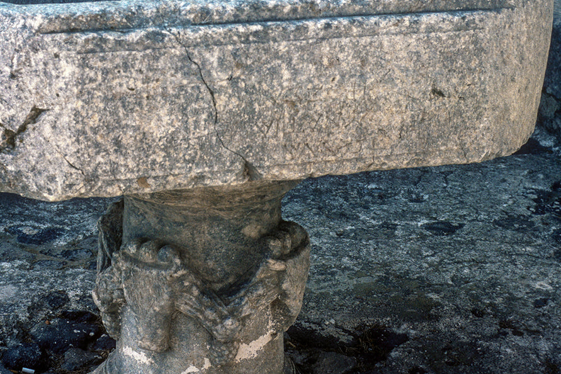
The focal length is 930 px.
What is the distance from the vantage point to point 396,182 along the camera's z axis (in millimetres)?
3090

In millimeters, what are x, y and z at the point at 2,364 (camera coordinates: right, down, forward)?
(-616, 394, 2042)

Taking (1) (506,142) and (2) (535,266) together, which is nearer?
(1) (506,142)

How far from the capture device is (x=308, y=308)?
2.32 meters

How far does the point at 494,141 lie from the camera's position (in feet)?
5.06

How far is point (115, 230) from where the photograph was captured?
6.55 feet

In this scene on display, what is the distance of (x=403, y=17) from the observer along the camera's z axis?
1.41 meters

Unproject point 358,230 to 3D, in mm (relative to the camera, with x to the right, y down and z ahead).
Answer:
(228, 126, 2753)

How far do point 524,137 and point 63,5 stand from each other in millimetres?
818

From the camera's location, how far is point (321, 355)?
6.99 ft

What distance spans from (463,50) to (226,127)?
40cm

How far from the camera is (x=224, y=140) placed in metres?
1.36

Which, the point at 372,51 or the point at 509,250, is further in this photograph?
the point at 509,250

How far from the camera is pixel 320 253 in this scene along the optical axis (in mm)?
2607

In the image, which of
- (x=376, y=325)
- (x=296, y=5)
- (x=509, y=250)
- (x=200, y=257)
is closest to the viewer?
(x=296, y=5)

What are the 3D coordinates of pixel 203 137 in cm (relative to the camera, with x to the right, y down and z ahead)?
(-11, -7, 135)

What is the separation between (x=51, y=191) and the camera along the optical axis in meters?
1.33

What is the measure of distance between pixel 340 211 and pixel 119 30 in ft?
5.45

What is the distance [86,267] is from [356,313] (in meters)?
0.74

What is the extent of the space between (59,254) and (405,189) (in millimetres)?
1138

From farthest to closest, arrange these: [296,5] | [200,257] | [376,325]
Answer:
[376,325] → [200,257] → [296,5]

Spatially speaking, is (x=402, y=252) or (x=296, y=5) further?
(x=402, y=252)

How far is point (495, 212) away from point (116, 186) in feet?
5.86
